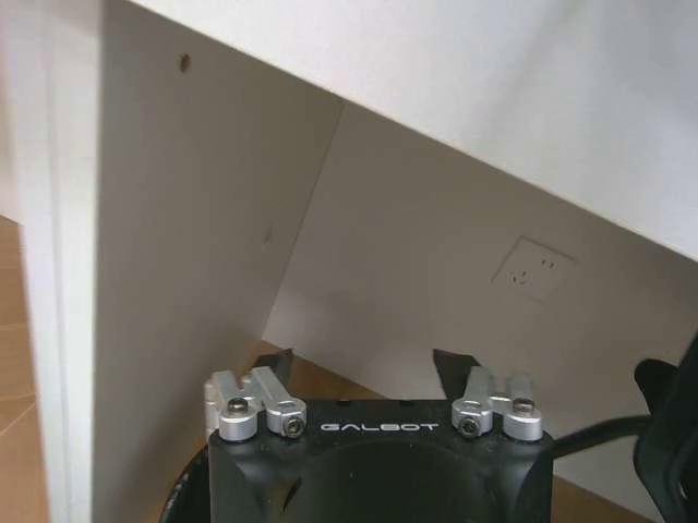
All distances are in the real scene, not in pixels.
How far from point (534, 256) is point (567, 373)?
0.222m

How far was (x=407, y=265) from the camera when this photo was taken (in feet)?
2.157

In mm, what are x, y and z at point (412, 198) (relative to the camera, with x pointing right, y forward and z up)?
(97, 605, 94)

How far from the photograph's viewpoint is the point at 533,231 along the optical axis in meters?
0.590

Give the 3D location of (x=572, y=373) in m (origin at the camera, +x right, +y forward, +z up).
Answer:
(0.367, 0.683, -0.175)

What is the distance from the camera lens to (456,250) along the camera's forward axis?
2.056 ft

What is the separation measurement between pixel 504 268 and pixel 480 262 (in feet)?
0.117

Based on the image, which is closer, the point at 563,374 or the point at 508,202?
the point at 508,202

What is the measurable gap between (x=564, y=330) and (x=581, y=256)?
12.6cm

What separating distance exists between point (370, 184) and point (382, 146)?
5.6 centimetres

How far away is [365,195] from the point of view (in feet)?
2.023

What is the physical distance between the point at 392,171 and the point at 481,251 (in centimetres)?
17.4

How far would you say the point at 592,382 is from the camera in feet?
2.237

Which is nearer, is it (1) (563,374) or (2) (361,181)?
(2) (361,181)

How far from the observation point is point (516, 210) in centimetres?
58.3

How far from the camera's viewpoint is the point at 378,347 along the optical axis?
0.744 meters

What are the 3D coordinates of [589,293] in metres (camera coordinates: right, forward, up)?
(0.357, 0.617, -0.042)

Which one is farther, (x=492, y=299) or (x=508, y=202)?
(x=492, y=299)

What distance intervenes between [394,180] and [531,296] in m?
0.271

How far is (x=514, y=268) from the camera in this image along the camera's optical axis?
0.620m

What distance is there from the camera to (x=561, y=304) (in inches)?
24.95
